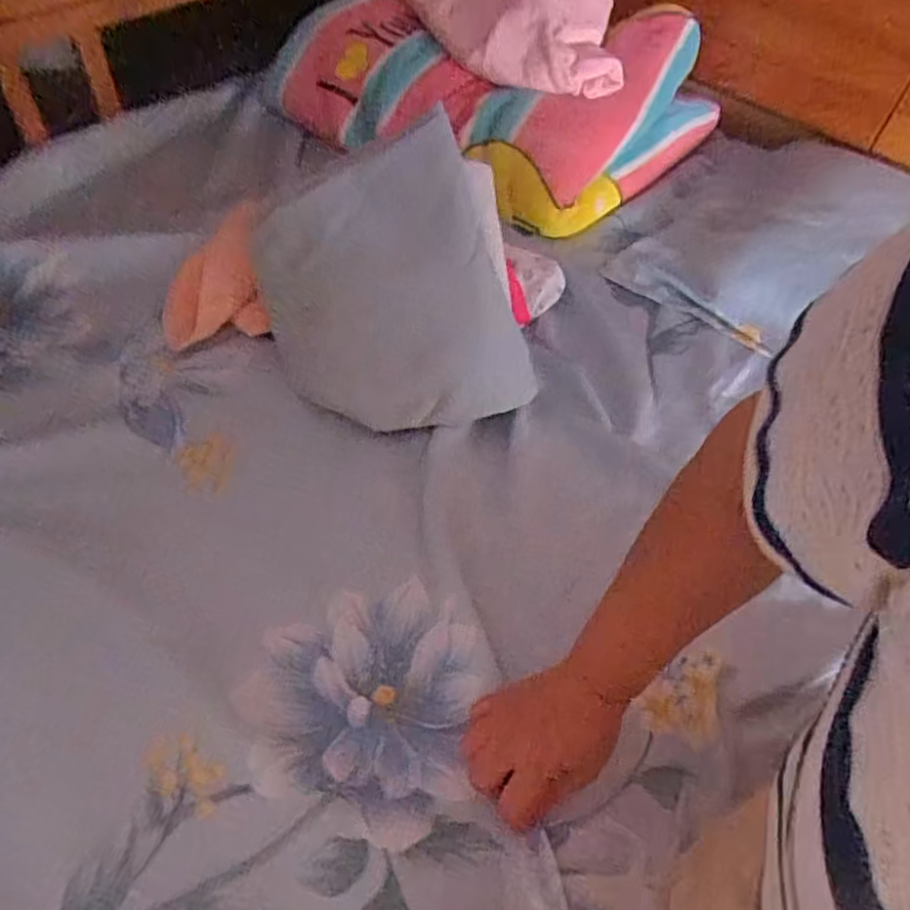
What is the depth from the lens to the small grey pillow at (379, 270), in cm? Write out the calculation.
Edges: (379, 144), (460, 425)
True size across the view ~ 29.9 cm
Size in pixels = sqrt((460 - 379)**2 + (425 - 144)**2) = 292 px
Focal length ~ 680 px
Depth = focal length * true size / size in pixels = 680 * 29.9 / 292 = 69.6 cm
